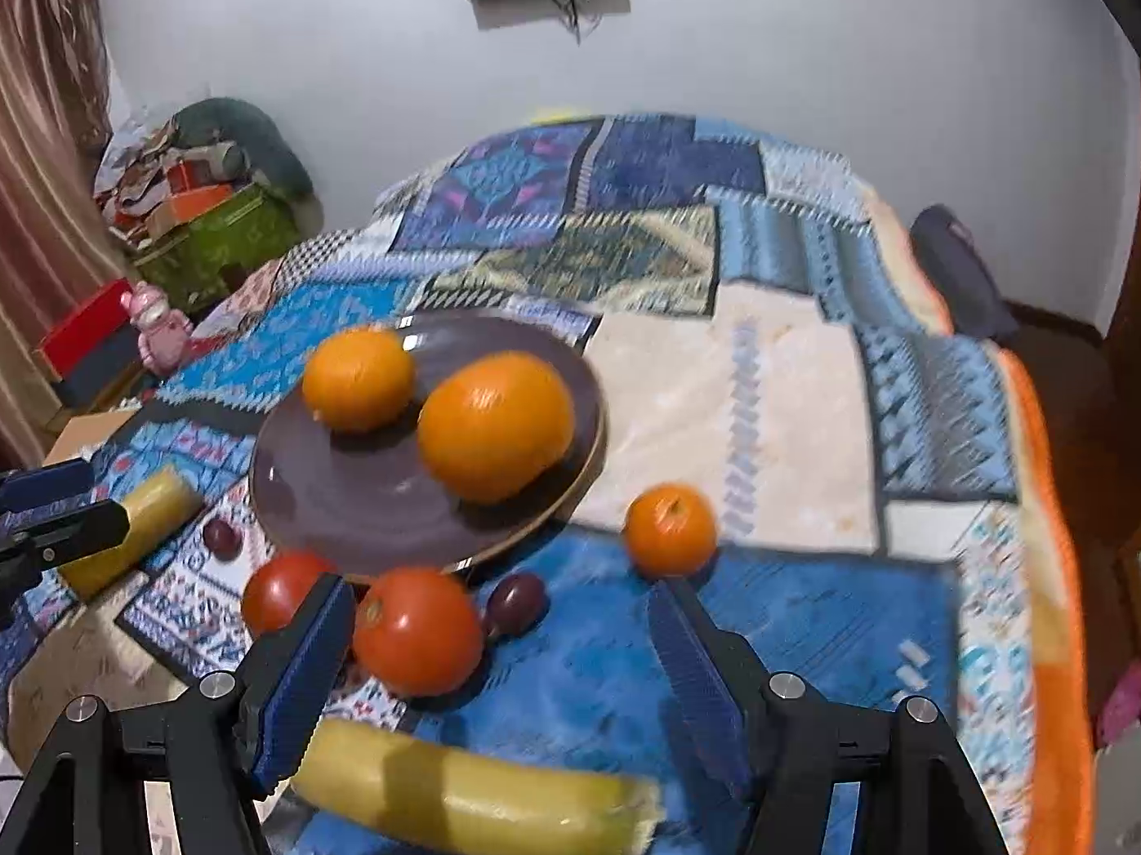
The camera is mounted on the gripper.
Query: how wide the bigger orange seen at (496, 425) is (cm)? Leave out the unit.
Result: 6.6
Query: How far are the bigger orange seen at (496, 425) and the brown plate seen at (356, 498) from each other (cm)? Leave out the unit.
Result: 9.8
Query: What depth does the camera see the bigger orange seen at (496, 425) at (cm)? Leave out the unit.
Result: 19.4
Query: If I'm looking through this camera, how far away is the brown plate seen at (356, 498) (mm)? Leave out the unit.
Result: 252
